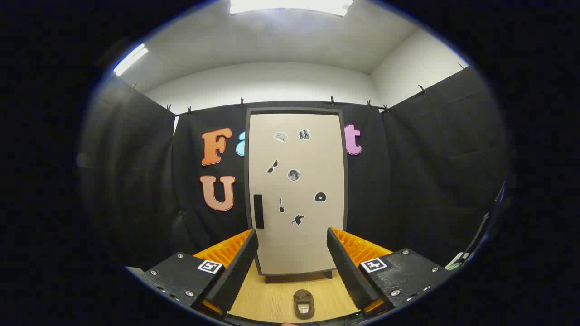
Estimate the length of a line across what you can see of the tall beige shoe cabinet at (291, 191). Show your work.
Physical size ≈ 26.0 cm
Edge pixels: (249, 192), (345, 190)
Apparent size = √((345 − 249)² + (192 − 190)²) = 96 px
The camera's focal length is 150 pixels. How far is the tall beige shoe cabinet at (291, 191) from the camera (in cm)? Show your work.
Distance from the camera = focal length × physical size ÷ apparent size = 150 × 26.0 ÷ 96 = 40.6 cm
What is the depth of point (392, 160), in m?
0.989
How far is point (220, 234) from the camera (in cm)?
80.8
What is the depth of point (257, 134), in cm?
38.5
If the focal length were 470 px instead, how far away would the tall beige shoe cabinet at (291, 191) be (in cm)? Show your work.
Distance from the camera = focal length × physical size ÷ apparent size = 470 × 26.0 ÷ 96 = 127.3 cm
